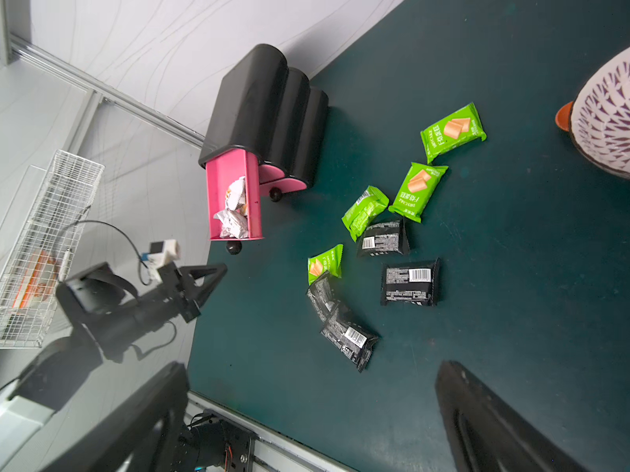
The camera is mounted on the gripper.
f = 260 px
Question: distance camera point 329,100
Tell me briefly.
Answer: Looking through the camera, point 329,100 is about 0.591 m away.

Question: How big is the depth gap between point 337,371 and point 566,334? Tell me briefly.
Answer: The range offset of point 337,371 beyond point 566,334 is 0.151 m.

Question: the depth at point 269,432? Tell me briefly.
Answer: From the viewpoint of this photo, point 269,432 is 0.454 m away.

